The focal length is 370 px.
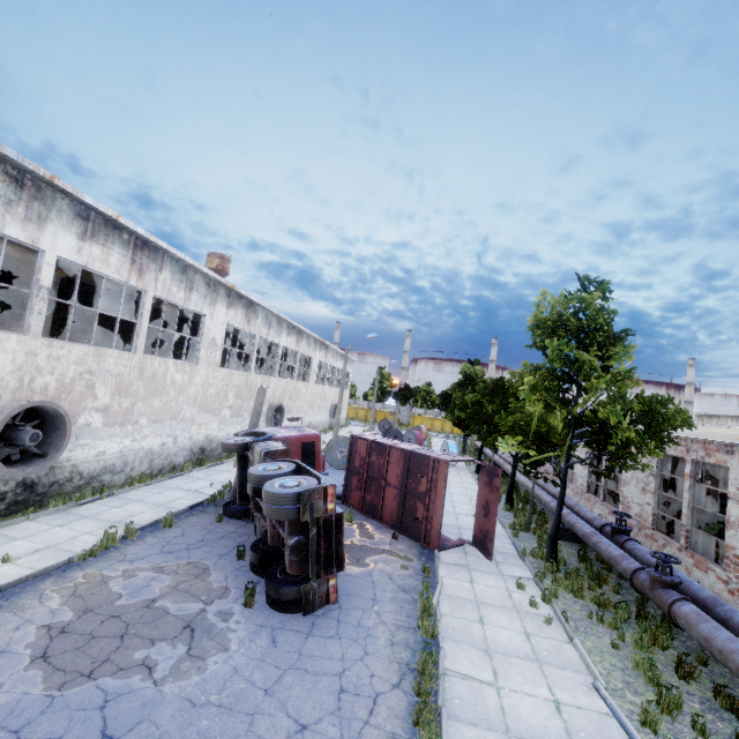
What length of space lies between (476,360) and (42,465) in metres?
46.0

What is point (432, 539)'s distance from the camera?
497 inches

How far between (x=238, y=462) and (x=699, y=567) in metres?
16.1

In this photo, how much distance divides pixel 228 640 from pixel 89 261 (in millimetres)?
12449

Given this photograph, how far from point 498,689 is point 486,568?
17.5 feet

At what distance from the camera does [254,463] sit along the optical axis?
11.9 m

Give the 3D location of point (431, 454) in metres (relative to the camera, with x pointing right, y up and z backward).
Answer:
(2.26, -3.10, -13.52)

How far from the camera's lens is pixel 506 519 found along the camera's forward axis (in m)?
17.7

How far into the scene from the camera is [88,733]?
4.95 m

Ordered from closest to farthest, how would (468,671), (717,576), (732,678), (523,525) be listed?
(468,671), (732,678), (717,576), (523,525)

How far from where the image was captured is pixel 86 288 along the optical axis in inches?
1065

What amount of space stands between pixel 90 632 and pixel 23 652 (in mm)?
911

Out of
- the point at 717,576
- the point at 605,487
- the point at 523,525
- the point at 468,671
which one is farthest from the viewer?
the point at 605,487

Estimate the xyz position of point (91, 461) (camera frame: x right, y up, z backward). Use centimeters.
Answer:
(-1020, -337, -1357)

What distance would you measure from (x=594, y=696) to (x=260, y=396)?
13.6m

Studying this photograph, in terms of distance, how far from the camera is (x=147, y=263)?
49.2ft

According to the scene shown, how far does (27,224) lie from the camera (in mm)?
10578

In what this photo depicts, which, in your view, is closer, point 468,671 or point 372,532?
point 468,671

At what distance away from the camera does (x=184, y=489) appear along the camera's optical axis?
15672 mm

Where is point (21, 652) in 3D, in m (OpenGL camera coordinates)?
(-5.77, -4.70, -6.12)

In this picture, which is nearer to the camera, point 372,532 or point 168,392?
point 372,532

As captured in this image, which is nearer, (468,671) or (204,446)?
(468,671)

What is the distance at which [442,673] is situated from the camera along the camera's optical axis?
265 inches
